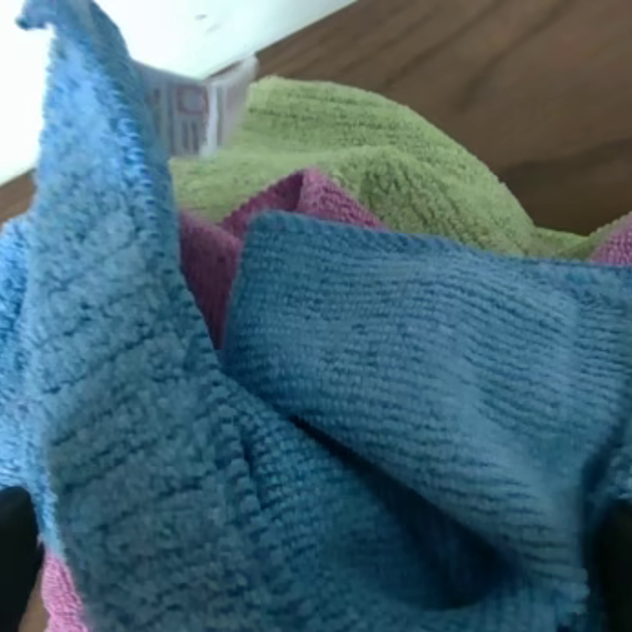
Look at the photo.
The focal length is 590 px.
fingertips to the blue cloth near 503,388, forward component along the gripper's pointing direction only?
0.7cm

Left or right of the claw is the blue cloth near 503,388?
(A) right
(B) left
A

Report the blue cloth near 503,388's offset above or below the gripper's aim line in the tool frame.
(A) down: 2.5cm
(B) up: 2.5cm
B

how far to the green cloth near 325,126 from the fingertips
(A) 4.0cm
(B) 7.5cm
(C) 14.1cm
C

